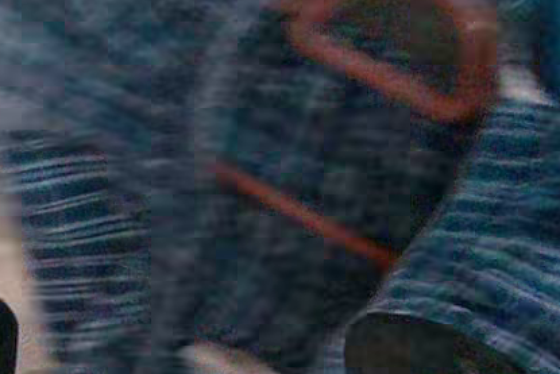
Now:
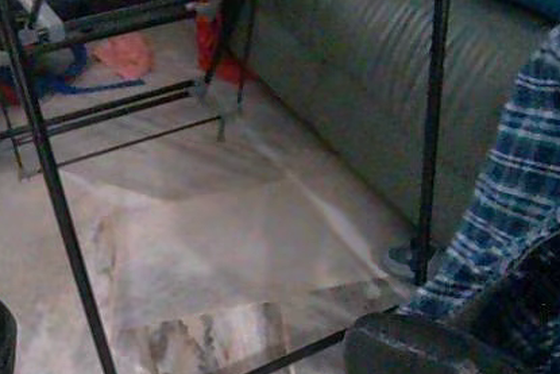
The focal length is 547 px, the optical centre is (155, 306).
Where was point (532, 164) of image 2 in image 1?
moved
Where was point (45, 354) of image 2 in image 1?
out of view
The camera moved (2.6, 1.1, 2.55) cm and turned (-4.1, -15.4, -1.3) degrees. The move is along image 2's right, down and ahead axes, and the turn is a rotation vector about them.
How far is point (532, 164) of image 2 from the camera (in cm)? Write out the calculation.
In image 1: it moved, so can't triangulate
Depth by eye ≈ 22.7 cm
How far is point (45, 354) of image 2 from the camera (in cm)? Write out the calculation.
In image 1: out of view, so can't triangulate
Depth by eye ≈ 89.4 cm
